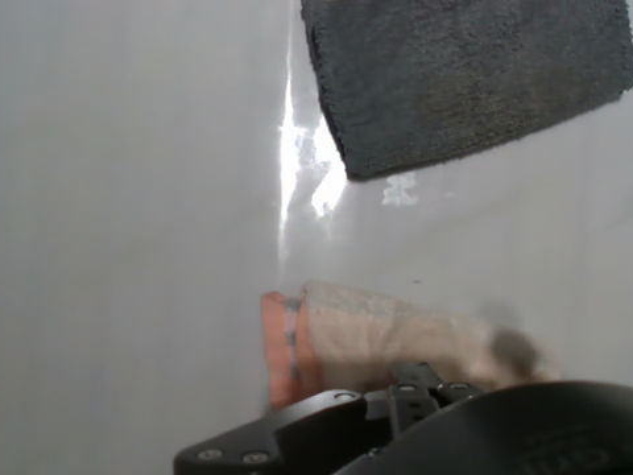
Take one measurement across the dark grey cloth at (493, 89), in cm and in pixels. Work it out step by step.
Real size ≈ 19.4 cm
Edges: (319, 89), (628, 89)
Size in the image = 628 − 319 = 309 px
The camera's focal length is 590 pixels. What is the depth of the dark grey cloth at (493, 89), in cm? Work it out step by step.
Distance from the camera = focal length × real size ÷ size in the image = 590 × 19.4 ÷ 309 = 37.0 cm
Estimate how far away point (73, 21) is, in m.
0.404
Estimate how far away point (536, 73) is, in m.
0.366
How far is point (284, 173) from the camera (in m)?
0.400
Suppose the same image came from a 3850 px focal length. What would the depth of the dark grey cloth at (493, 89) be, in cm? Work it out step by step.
Distance from the camera = focal length × real size ÷ size in the image = 3850 × 19.4 ÷ 309 = 241.7 cm
